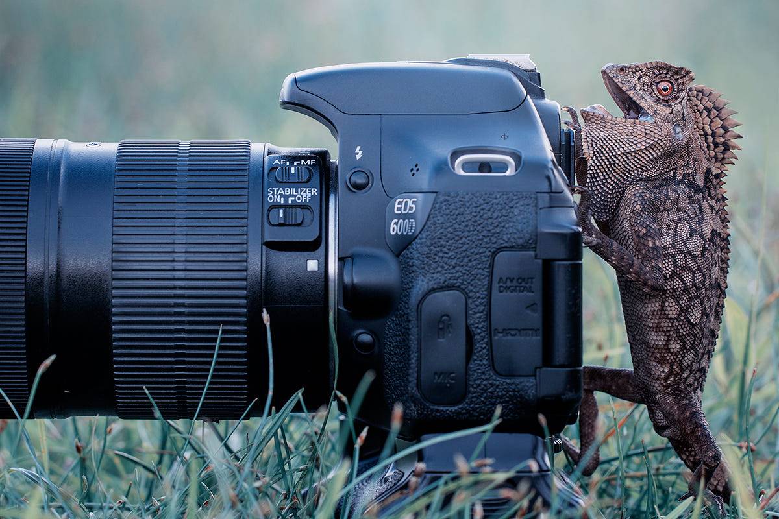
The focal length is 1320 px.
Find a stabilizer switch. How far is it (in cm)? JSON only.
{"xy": [292, 198], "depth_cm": 33.9}
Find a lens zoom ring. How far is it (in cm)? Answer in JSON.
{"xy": [179, 276], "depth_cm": 33.7}
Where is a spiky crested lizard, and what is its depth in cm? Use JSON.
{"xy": [661, 248], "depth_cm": 37.8}
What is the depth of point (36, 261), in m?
0.336
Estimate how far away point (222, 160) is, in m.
0.347
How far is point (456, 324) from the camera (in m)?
0.324
